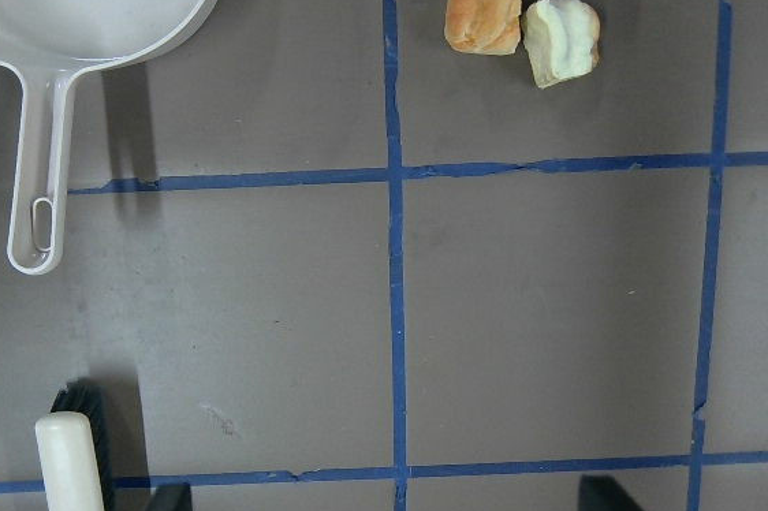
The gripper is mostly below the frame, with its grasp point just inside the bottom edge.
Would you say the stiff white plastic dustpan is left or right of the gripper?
Left.

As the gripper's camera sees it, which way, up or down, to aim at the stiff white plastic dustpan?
Up.

